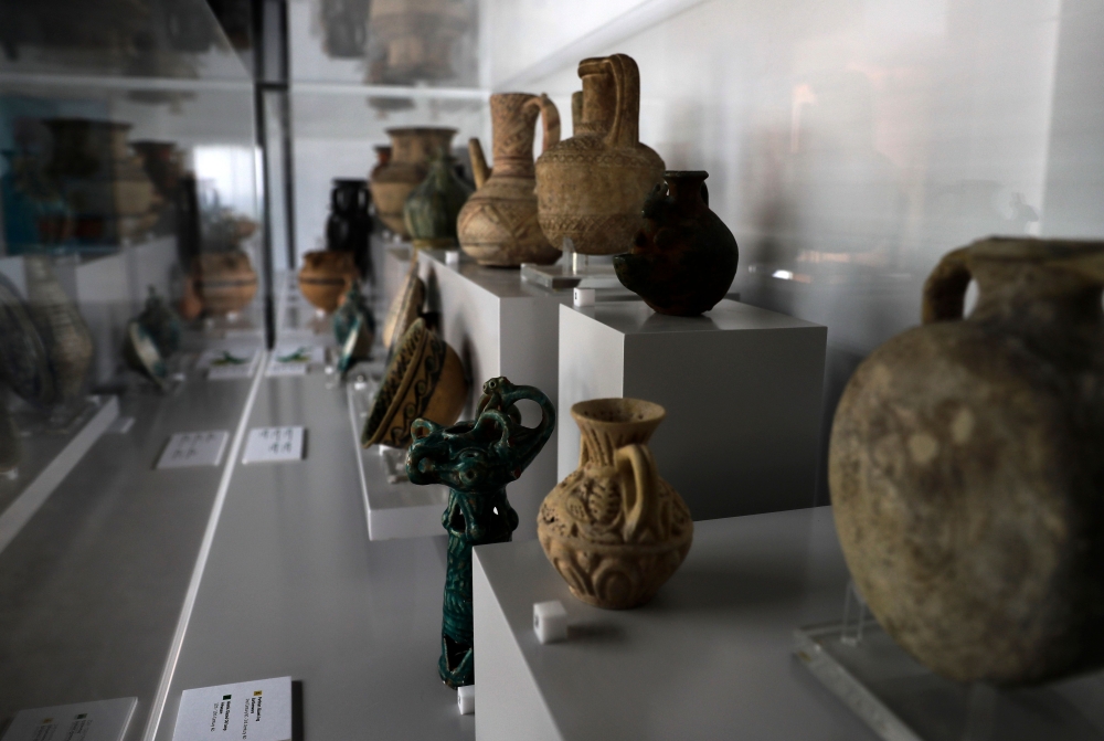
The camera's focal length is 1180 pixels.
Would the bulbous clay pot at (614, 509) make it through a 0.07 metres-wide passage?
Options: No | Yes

No

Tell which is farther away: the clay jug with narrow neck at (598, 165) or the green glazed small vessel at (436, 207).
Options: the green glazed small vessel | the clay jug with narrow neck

the green glazed small vessel

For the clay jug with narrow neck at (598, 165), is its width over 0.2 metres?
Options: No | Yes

No

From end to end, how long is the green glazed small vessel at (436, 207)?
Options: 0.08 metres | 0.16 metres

0.16 metres

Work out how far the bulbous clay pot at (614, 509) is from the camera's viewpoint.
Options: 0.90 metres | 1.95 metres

0.90 metres

